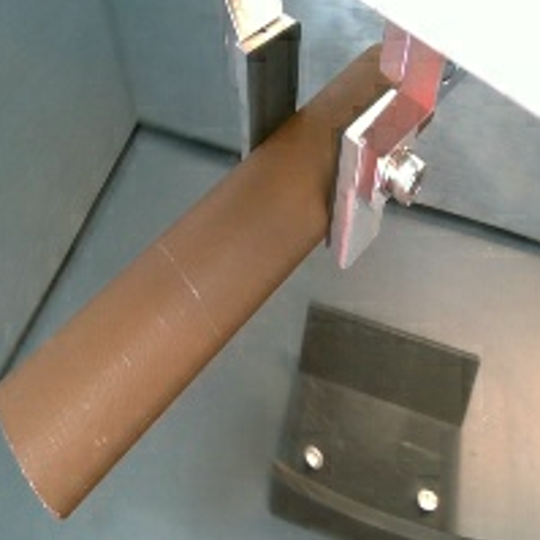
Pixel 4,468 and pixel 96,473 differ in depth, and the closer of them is pixel 96,473.
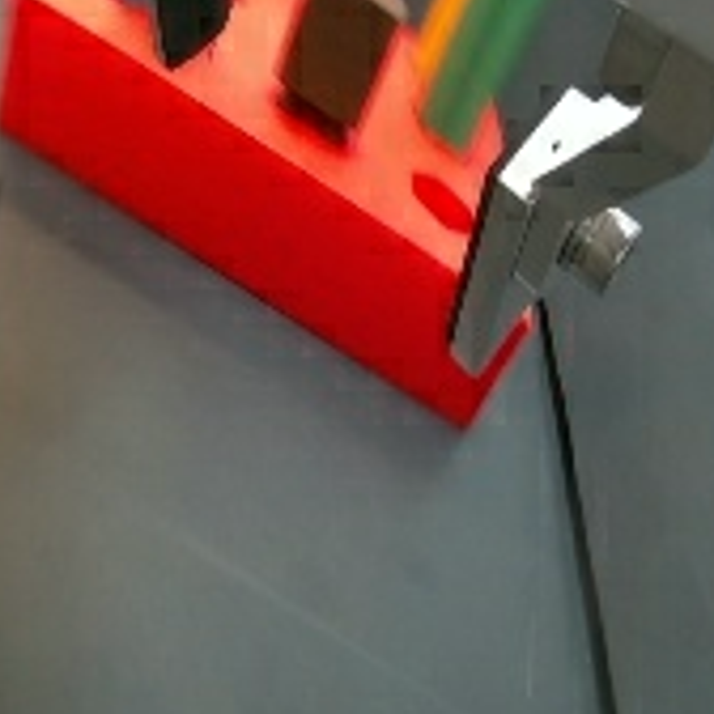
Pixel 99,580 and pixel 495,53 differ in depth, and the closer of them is pixel 99,580.
